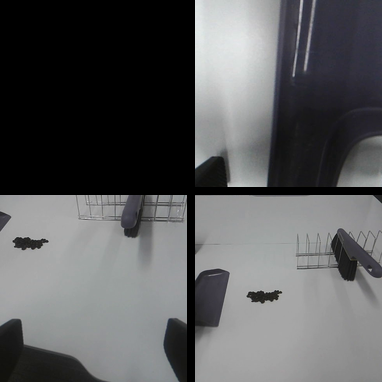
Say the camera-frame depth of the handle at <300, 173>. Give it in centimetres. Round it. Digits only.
12
